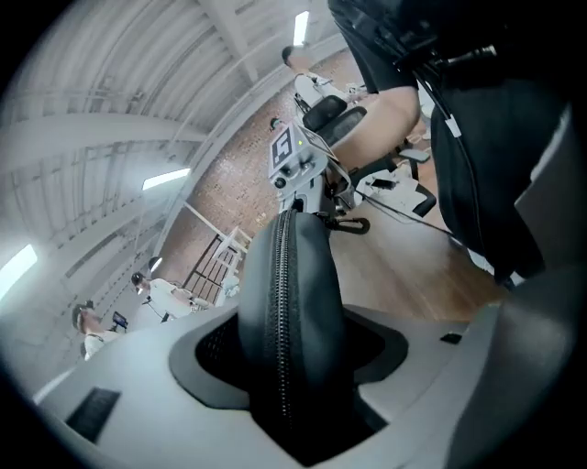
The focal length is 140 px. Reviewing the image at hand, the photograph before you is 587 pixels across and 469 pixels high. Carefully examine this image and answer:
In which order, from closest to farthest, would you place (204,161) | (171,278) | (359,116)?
(359,116)
(204,161)
(171,278)

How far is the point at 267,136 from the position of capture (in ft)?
9.931

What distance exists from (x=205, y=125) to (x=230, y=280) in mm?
3737

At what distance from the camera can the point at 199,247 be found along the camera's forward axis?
4.317 metres

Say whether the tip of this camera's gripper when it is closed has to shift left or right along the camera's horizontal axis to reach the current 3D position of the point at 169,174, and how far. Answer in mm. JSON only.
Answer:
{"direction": "left", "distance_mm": 2092}

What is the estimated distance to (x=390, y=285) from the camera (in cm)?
29.8

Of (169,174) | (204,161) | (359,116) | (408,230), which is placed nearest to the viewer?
(408,230)

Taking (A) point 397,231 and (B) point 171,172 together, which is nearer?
(A) point 397,231

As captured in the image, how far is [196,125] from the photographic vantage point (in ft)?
7.436

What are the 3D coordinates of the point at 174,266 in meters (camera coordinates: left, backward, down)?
(4.711, -4.615, 1.549)

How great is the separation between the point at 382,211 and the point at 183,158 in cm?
427.8

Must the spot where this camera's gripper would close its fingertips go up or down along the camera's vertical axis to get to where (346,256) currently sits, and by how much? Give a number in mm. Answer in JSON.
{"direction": "down", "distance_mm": 50}

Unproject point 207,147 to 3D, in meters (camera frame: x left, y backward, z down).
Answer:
(2.031, -2.850, -2.037)

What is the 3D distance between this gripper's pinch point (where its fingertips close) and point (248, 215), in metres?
4.070

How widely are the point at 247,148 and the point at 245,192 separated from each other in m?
1.168

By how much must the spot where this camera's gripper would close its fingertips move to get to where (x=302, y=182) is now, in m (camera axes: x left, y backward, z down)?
(-0.010, -0.078, -0.118)

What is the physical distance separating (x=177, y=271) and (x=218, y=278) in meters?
2.645

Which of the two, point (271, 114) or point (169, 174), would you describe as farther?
point (271, 114)

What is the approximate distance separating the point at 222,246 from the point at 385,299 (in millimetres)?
3311

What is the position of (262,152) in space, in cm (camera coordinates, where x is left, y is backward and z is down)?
(67.5, -321.2, -193.5)

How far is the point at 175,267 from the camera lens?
4642mm

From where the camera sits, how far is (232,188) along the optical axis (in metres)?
3.563

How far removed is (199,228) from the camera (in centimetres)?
399.9

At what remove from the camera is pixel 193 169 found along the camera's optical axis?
3.176m

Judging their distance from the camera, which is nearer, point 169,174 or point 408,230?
point 408,230

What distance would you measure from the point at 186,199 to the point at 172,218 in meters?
0.934

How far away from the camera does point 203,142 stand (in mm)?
2506
